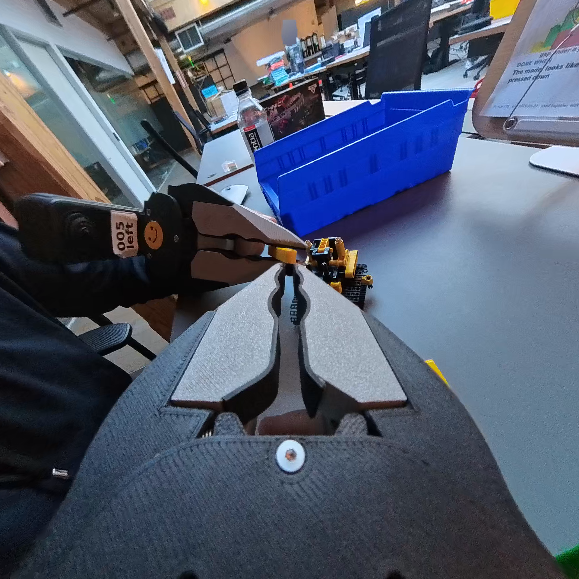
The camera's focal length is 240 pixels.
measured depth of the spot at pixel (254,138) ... 55.6 cm.
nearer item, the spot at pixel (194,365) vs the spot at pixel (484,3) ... The spot at pixel (194,365).
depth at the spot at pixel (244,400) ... 6.7 cm.
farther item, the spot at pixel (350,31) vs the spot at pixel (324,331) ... The spot at pixel (350,31).
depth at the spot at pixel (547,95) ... 24.9 cm.
